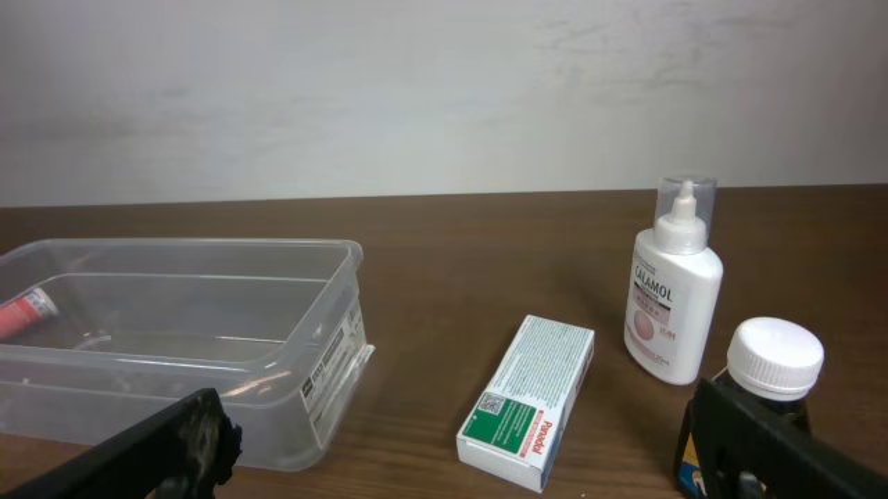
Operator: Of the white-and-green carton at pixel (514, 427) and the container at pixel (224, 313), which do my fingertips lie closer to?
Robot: The white-and-green carton
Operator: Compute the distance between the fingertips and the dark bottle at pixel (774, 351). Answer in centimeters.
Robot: Around 15.8 centimeters
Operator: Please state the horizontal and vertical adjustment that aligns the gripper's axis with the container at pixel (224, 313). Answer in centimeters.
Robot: 19.0 centimeters to the left; 14.4 centimeters down
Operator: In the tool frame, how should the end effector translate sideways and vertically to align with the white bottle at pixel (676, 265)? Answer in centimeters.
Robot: 13.9 centimeters to the right; 4.9 centimeters down
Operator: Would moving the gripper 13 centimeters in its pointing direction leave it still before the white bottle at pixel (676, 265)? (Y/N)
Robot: Y
